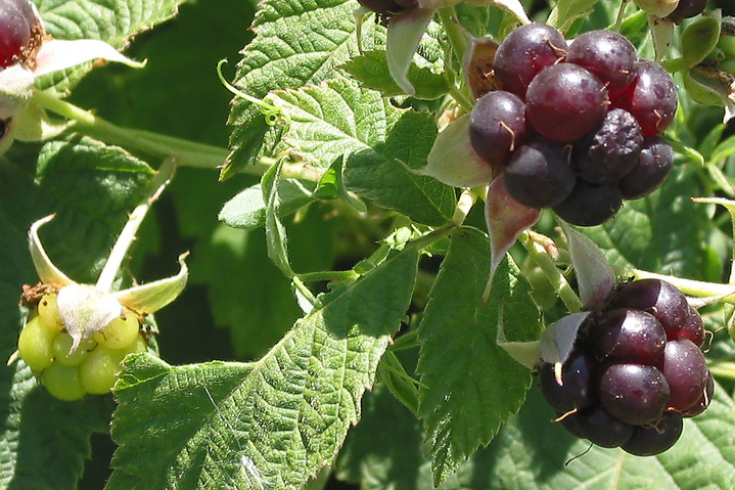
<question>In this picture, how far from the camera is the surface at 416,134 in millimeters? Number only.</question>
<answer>145</answer>
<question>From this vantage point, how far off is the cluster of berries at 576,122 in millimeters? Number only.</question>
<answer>123</answer>
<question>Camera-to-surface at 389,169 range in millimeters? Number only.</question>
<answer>143</answer>
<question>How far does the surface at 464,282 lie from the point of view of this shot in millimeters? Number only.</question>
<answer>143</answer>
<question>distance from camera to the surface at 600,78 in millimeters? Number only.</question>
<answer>125</answer>
